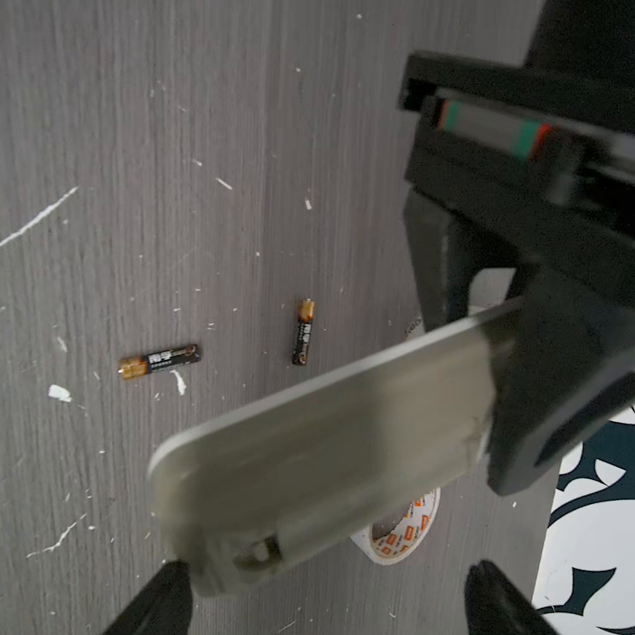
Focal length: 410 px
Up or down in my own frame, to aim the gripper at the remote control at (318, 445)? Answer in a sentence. In the gripper's own frame, the vertical direction toward the remote control at (318, 445) is up.
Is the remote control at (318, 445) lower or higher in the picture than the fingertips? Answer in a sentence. The remote control at (318, 445) is higher in the picture.
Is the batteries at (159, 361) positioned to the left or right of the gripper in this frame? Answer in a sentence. Horizontally, the batteries at (159, 361) is offset from the gripper to the left.
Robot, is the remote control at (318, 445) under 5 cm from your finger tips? Yes
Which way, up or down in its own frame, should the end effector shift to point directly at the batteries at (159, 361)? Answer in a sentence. For pointing at the batteries at (159, 361), the required vertical shift in the tool frame is down.
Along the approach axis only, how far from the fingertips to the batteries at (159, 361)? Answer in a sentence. The gripper's remaining advance to be level with the batteries at (159, 361) is 0.146 m.
